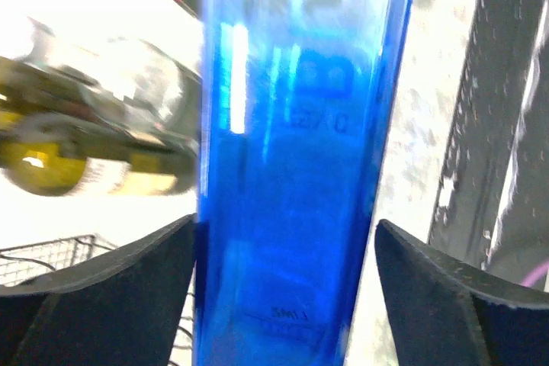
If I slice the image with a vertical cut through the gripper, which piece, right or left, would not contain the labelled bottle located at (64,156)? right
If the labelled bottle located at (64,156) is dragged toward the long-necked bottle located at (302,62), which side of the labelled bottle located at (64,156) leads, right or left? right
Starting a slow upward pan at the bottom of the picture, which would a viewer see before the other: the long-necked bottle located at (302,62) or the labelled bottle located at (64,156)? the labelled bottle
